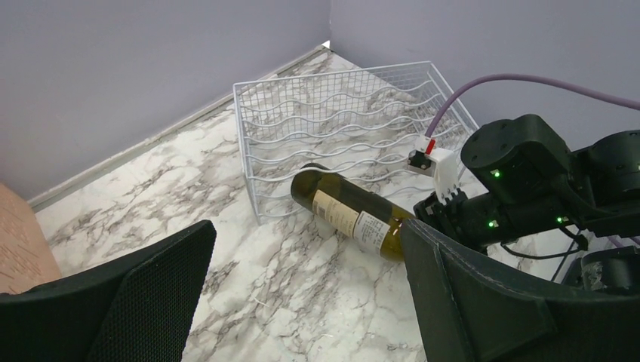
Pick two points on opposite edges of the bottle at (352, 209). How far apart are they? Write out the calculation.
True size ≈ 6.8 cm
Opposite edges: (341, 231), (363, 189)
Size in the image = √((363 - 341)² + (231 - 189)²) = 47 px
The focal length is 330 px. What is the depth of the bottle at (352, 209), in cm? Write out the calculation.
Distance = focal length · true size / size in the image = 330 · 6.8 / 47 = 47.7 cm
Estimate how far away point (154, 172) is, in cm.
62.9
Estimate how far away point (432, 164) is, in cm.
38.3
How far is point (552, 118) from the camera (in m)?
0.637
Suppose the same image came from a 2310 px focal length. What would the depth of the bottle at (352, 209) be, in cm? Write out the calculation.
Distance = focal length · true size / size in the image = 2310 · 6.8 / 47 = 334.2 cm
